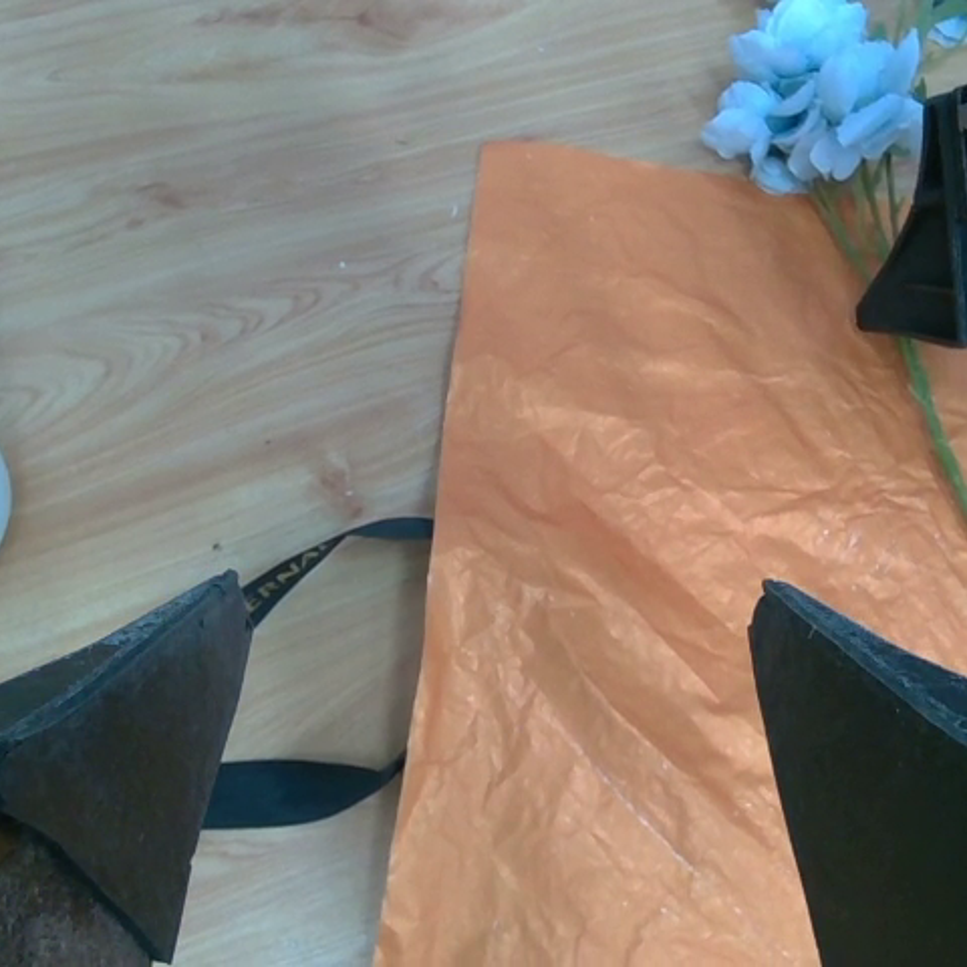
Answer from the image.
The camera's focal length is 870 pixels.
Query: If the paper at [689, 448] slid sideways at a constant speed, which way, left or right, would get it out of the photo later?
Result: left
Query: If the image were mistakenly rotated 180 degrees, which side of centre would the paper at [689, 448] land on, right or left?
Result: left
